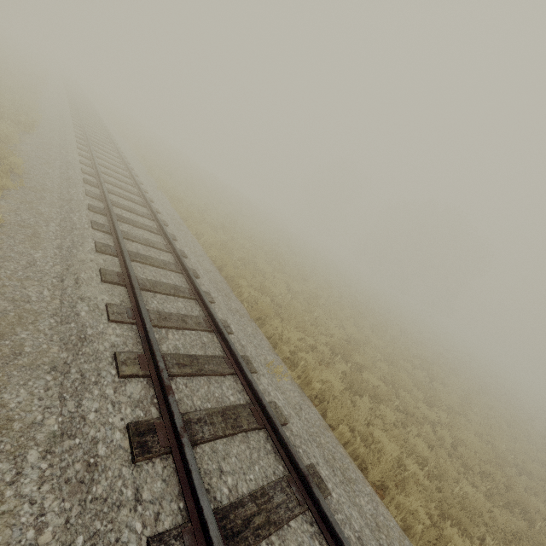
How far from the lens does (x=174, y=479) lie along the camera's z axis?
2.87 meters

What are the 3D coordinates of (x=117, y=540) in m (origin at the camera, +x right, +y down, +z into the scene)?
(-1.28, 2.20, 2.25)

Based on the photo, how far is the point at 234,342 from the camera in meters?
5.73

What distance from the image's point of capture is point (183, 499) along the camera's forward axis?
277cm

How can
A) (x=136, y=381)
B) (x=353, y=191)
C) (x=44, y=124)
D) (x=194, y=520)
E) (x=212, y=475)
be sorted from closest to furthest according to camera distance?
1. (x=194, y=520)
2. (x=212, y=475)
3. (x=136, y=381)
4. (x=44, y=124)
5. (x=353, y=191)

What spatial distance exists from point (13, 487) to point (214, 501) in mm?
1789

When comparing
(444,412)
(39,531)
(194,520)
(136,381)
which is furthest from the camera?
(444,412)

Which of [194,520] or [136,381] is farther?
[136,381]

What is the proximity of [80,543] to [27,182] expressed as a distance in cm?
785

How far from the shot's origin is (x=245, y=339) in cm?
618

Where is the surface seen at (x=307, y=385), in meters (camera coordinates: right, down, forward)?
(0.80, 2.61, 6.34)

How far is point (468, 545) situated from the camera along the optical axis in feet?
16.3

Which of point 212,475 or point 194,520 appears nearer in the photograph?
point 194,520

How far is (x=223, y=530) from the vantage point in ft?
8.80

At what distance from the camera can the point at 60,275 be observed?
467 centimetres

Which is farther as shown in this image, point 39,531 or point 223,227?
point 223,227

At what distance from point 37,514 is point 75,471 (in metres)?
0.35

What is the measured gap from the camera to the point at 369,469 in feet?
16.9

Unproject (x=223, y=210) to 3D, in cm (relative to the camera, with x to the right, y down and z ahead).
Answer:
(-392, -501, 2181)

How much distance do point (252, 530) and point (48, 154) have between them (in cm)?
1181

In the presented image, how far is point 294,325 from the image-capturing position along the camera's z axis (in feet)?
31.0

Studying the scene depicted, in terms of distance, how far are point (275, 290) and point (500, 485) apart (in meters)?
9.01

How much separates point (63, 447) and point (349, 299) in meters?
18.5
